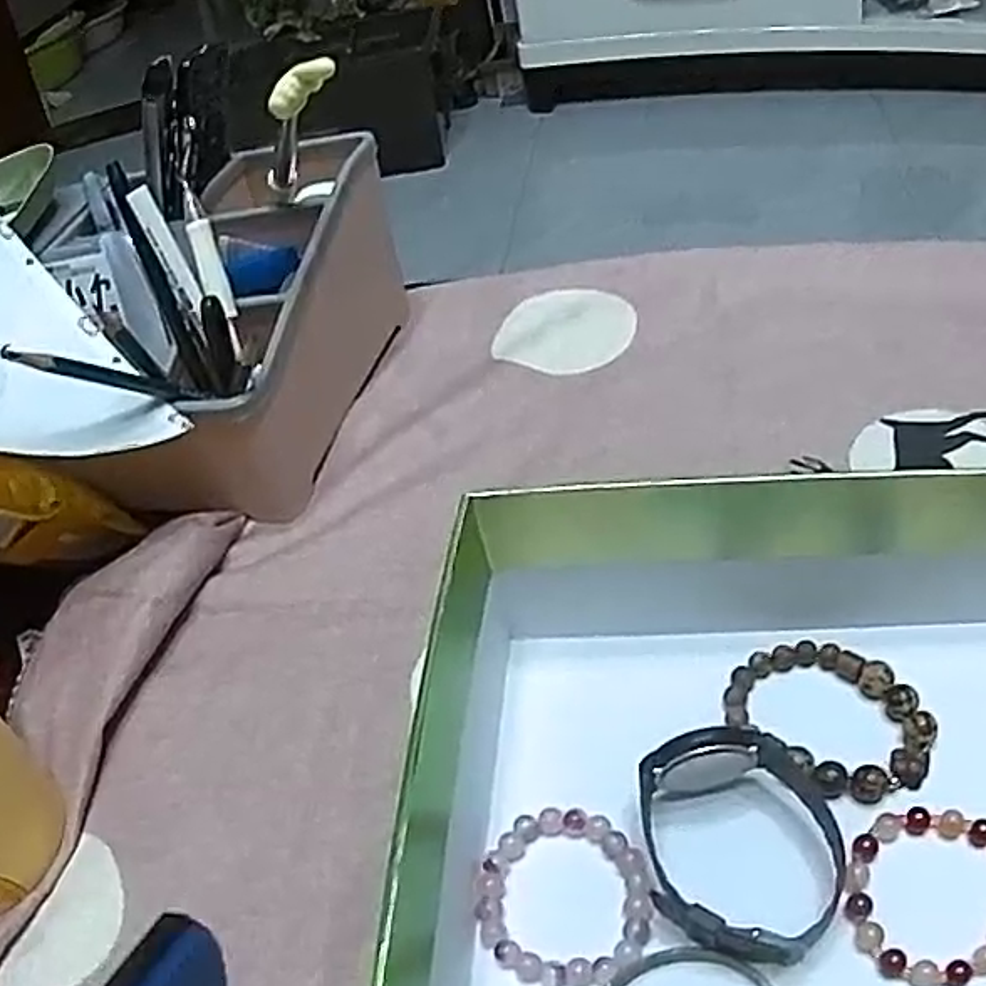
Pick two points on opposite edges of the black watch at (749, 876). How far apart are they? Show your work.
Real span ≈ 6.9 cm
Endpoints: (720, 726), (767, 963)
Apparent span = √((767 - 720)² + (963 - 726)²) = 242 px
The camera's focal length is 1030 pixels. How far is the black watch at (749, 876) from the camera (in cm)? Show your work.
Depth = focal length · real span / apparent span = 1030 · 6.9 / 242 = 29.4 cm
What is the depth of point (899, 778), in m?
0.314
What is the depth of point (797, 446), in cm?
42.4
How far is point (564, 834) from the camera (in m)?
0.316
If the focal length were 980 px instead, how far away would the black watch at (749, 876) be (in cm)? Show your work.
Depth = focal length · real span / apparent span = 980 · 6.9 / 242 = 27.9 cm
